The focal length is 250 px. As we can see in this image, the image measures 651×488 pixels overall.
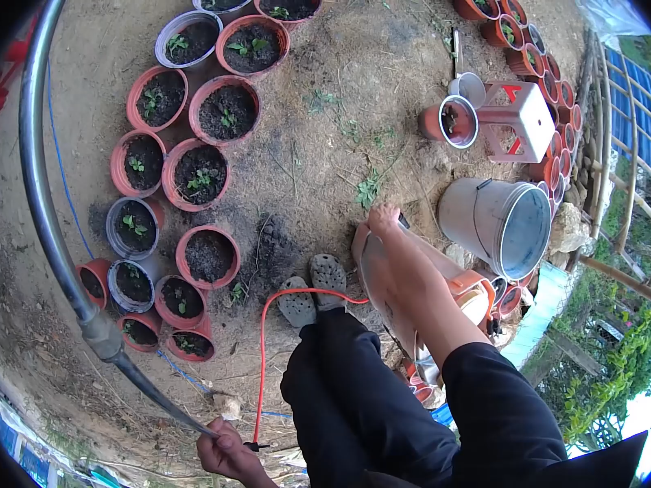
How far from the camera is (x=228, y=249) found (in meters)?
0.665

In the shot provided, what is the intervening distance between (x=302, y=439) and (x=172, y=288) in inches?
21.16

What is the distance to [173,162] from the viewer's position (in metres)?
0.514

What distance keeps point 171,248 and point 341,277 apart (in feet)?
1.861

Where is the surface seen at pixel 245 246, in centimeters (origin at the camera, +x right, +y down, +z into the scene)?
(-24.8, 0.6, 75.1)

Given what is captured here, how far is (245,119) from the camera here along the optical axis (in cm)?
53.3

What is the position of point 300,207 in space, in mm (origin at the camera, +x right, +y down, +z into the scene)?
(-78, -112, 764)

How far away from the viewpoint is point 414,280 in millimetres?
389

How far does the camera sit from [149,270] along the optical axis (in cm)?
58.6

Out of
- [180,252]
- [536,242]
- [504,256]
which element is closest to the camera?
[180,252]

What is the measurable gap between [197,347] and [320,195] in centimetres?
64.9

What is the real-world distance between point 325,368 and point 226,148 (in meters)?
0.614

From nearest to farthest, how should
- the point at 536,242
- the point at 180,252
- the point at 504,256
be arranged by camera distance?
1. the point at 180,252
2. the point at 536,242
3. the point at 504,256

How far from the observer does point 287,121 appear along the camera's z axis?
65.3 cm

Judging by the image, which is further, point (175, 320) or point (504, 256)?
point (504, 256)

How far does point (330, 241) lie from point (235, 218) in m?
0.311

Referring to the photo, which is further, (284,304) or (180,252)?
(284,304)

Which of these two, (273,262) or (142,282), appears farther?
(273,262)

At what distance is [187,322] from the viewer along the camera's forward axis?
0.626m

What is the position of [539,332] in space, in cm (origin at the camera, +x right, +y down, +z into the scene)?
(163.9, 67.0, 130.4)

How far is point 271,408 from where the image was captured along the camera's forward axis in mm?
1079

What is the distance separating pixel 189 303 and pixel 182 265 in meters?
0.132

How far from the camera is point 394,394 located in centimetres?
35.4
